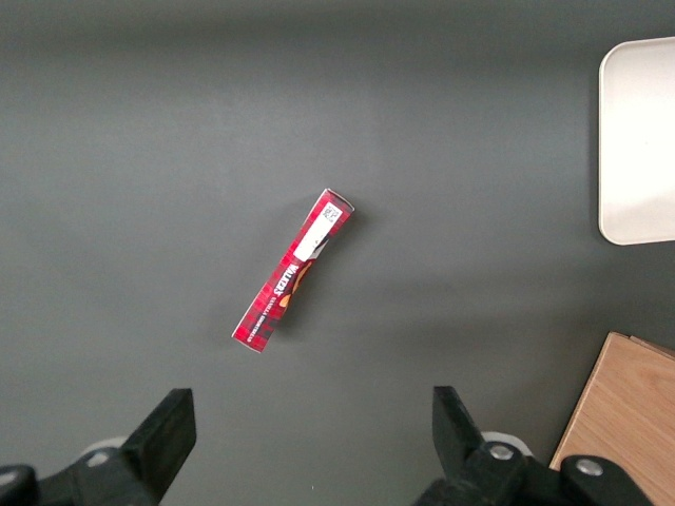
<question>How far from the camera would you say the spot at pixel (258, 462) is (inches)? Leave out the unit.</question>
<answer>24.4</answer>
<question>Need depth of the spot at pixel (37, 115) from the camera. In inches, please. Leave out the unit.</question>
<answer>21.1</answer>
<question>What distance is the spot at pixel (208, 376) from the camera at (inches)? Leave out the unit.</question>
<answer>23.5</answer>
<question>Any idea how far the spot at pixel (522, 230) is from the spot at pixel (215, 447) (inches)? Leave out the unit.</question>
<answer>21.7</answer>
